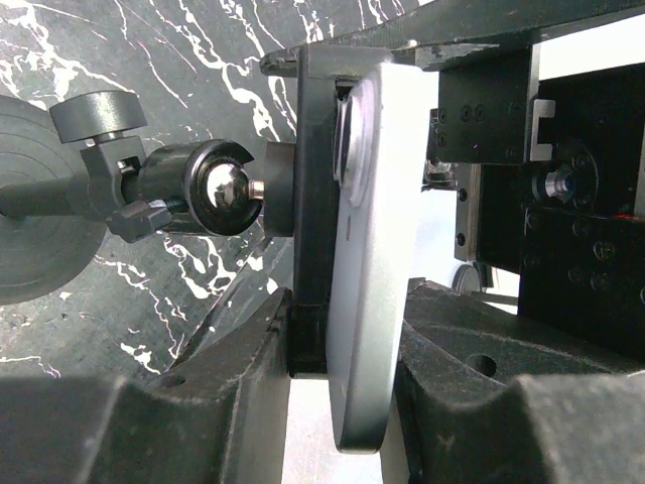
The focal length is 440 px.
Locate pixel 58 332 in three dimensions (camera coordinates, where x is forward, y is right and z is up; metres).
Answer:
(0.272, -0.162, -0.056)

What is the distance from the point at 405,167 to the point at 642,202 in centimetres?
9.2

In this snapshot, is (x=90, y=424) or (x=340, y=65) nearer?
(x=90, y=424)

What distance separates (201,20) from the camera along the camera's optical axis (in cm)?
34.1

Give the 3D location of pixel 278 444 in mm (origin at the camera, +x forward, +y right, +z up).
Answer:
(108, -11, -50)

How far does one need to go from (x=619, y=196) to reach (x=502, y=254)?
0.184ft

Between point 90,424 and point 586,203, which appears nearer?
point 90,424

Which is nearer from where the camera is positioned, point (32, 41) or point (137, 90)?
point (32, 41)

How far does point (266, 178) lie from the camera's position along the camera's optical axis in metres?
0.116

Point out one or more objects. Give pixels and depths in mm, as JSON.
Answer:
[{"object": "phone stand", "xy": [221, 187], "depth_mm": 117}]

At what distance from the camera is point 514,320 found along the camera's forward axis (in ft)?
0.487

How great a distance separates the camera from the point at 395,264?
0.236ft

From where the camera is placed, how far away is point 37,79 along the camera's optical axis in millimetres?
257

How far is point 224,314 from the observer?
14.81 inches

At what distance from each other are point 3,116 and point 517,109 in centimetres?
25.0

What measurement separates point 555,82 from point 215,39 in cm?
28.7

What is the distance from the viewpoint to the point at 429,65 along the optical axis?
155mm

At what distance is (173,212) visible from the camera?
0.121 metres
